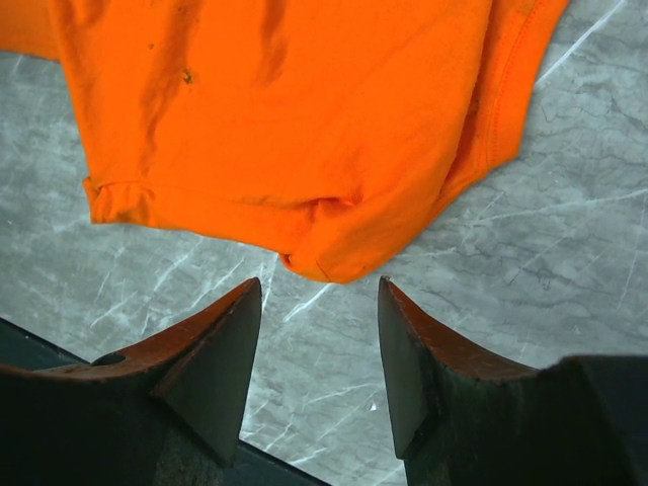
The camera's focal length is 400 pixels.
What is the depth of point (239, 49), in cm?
23.4
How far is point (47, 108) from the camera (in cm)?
27.2
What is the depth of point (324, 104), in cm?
22.6
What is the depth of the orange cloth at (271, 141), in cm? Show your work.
Real size: about 26.3 cm
Opposite edges: (83, 141), (519, 141)
Size in pixels = 519 - 83 = 436 px
Distance from the camera = focal length * real size / size in pixels = 400 * 26.3 / 436 = 24.1 cm
